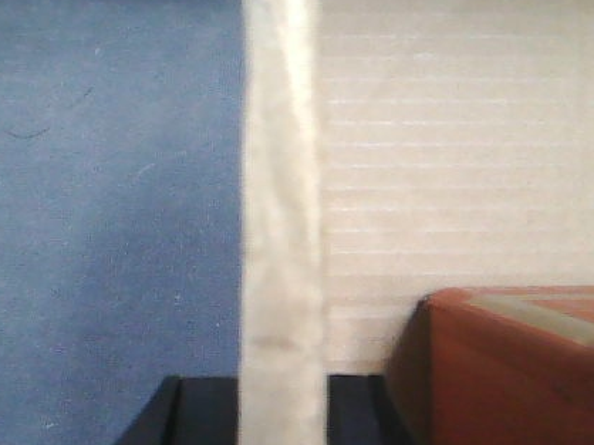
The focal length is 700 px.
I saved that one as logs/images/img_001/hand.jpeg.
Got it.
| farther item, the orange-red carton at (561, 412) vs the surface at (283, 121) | the orange-red carton at (561, 412) |
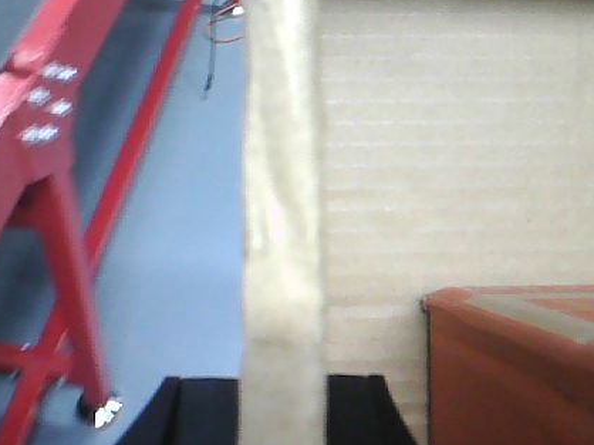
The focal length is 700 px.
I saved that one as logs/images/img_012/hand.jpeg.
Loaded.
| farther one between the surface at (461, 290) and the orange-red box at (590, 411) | the surface at (461, 290) |
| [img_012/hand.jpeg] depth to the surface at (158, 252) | 1082 millimeters |
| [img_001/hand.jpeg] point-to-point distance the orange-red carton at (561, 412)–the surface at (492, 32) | 157 millimeters |
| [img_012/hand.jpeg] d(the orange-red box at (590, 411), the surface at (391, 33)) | 149 millimeters |
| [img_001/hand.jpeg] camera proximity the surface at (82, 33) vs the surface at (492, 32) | the surface at (492, 32) |
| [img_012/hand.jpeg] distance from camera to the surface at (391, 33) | 266 millimeters |
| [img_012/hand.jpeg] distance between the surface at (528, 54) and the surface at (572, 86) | 20 millimeters |
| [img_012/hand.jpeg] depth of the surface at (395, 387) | 250 millimeters |
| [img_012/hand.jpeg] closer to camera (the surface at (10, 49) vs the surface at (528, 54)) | the surface at (528, 54) |
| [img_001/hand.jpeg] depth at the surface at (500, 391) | 165 millimeters |
